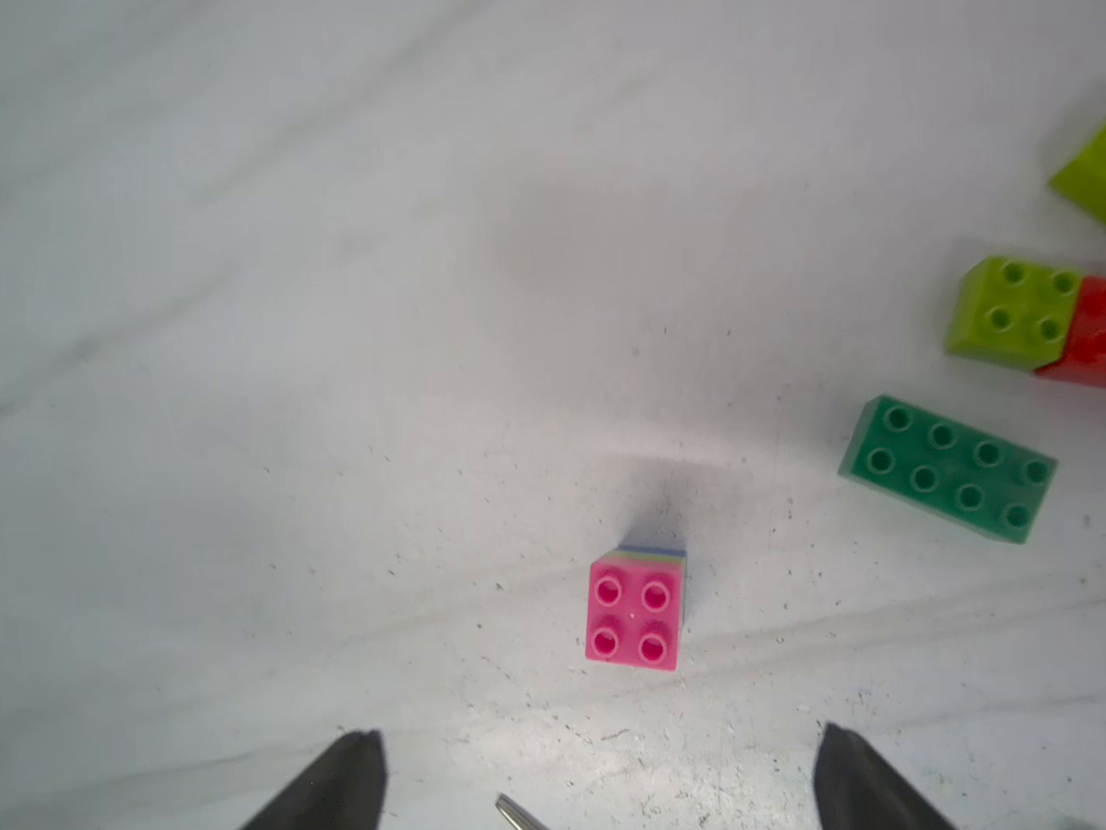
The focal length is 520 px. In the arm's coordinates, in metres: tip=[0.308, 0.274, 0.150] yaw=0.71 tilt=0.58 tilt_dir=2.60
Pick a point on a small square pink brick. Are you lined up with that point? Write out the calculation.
Small square pink brick: at (637, 590)
Where the gripper would land: (652, 643)
Error right in the image ≈ -0.006 m
Error up in the image ≈ 0.017 m
Image right, in the arm's axes = (cos(yaw), sin(yaw)) = (cos(0.71), sin(0.71)) = (0.758, 0.652)
Image up, in the arm's axes = (-sin(yaw), cos(yaw)) = (-0.652, 0.758)
Move = error right · image right + error up · image up = -0.006 · (0.758, 0.652) + 0.017 · (-0.652, 0.758) = (-0.016, 0.009) m
Target = tip + move = (0.308, 0.274) + (-0.016, 0.009) = (0.292, 0.283) m
Length of the move = √((-0.016)² + 0.009²) = 0.018 m
Lined up (within 0.02 m)? 0.018 < 0.02, so yes
